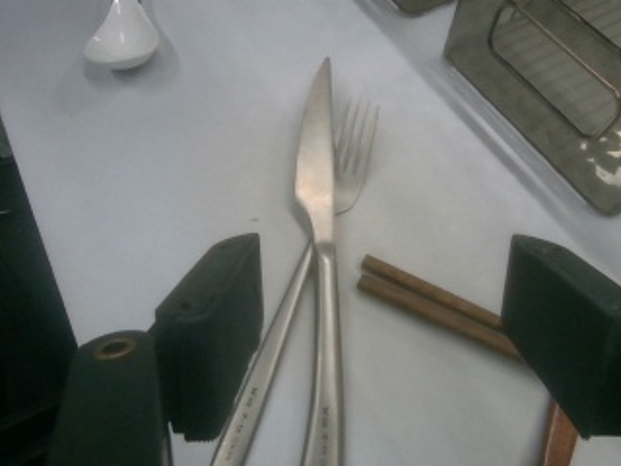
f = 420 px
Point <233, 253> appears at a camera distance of 9 cm.
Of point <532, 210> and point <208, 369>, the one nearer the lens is point <208, 369>.
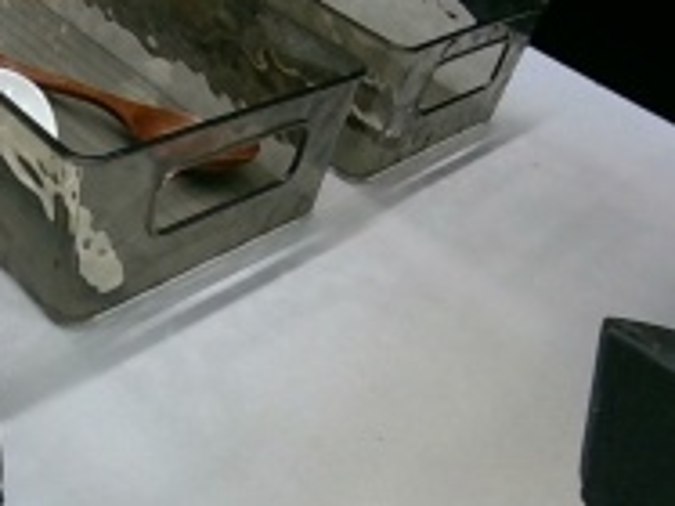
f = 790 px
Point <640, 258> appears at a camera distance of 44 cm.
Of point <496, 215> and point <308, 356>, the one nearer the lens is point <308, 356>.
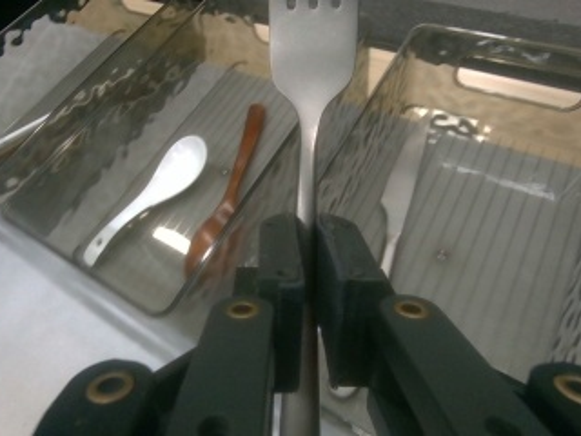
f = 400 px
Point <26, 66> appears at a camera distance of 40 cm.
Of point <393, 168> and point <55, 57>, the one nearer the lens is point <393, 168>.
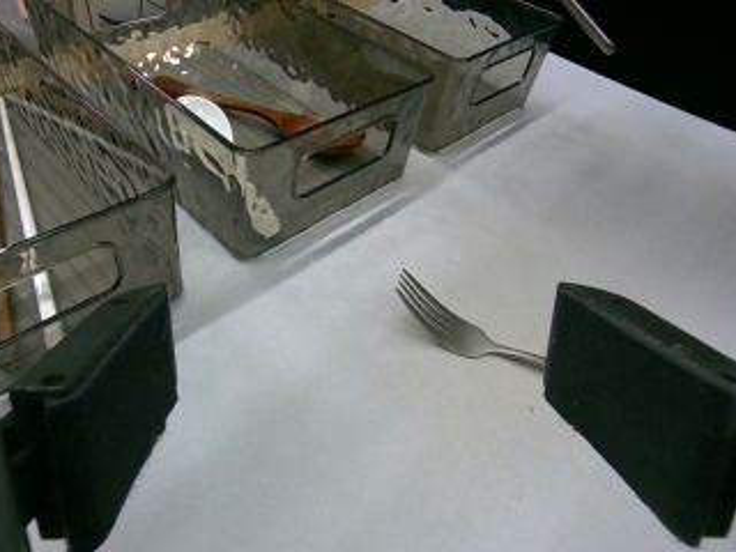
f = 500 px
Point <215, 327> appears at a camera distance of 25 cm.
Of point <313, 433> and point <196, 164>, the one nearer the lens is point <313, 433>.
